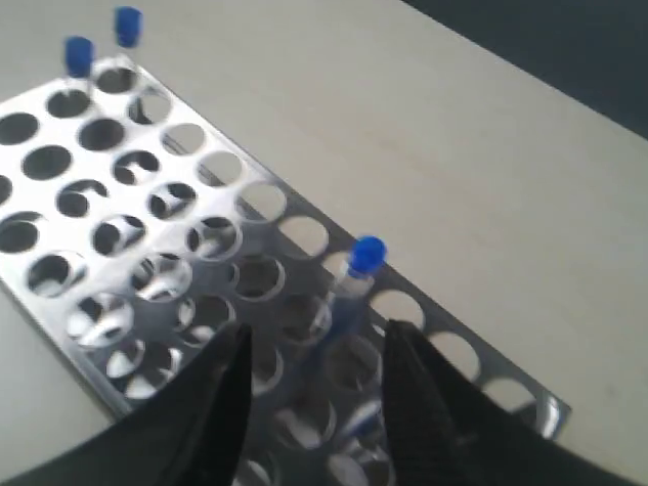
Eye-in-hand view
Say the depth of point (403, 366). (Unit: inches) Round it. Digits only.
4
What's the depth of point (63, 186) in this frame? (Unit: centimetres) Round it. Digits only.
21
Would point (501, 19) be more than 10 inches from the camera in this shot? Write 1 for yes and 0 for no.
1
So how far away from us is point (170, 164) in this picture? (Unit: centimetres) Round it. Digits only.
23
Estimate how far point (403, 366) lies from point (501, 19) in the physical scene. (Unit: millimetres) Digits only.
447
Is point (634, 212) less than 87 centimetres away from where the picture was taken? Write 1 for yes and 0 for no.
1
